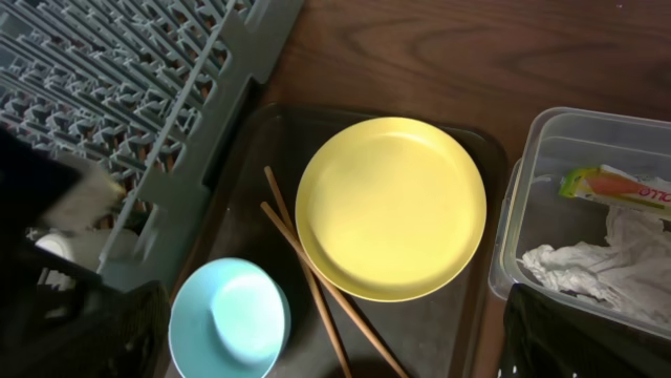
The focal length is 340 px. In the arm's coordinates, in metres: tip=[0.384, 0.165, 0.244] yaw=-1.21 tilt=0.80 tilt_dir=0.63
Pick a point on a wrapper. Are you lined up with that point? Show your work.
Wrapper: pixel (619, 188)
Going straight down, the gripper lands at: (403, 309)
Offset right in the image ≈ 0.187 m
Offset up in the image ≈ 0.095 m
Image right, in the arm's axes = (cos(yaw), sin(yaw)) = (cos(-1.21), sin(-1.21)) = (0.353, -0.936)
Image up, in the arm's axes = (-sin(yaw), cos(yaw)) = (0.936, 0.353)
Move = offset right × image right + offset up × image up = 0.187 × (0.353, -0.936) + 0.095 × (0.936, 0.353) = (0.155, -0.141) m
Goal = tip + move = (0.384, 0.165) + (0.155, -0.141) = (0.539, 0.024) m
Length of the move = √(0.155² + (-0.141)²) = 0.210 m
Lined up (within 0.02 m)? 0.210 ≥ 0.02, so no
